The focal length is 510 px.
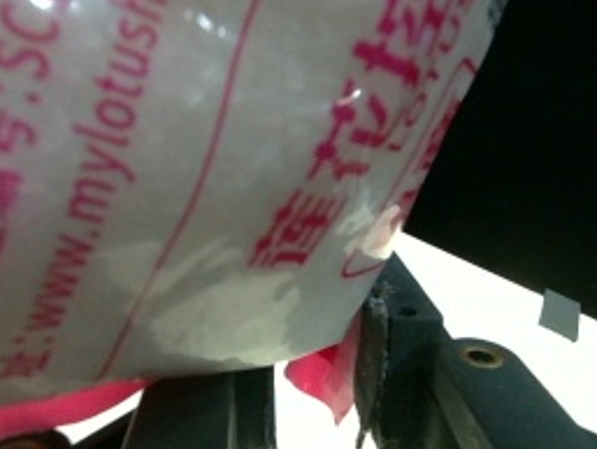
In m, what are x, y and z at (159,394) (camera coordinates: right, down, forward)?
(-0.018, 0.022, 0.063)

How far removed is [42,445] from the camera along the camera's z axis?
56 millimetres

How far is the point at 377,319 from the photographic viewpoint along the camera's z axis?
7.8cm

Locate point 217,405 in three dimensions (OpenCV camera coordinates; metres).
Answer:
(-0.010, 0.022, 0.061)

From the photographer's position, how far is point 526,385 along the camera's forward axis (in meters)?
0.07

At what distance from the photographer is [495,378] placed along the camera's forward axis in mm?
68

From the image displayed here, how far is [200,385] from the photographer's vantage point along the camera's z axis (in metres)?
0.06

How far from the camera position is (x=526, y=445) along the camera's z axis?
56mm

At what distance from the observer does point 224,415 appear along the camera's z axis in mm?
59

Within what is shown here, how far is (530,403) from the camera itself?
6.3 cm

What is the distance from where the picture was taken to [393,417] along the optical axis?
0.263 feet

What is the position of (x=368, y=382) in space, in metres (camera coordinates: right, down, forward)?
(0.011, 0.026, 0.082)
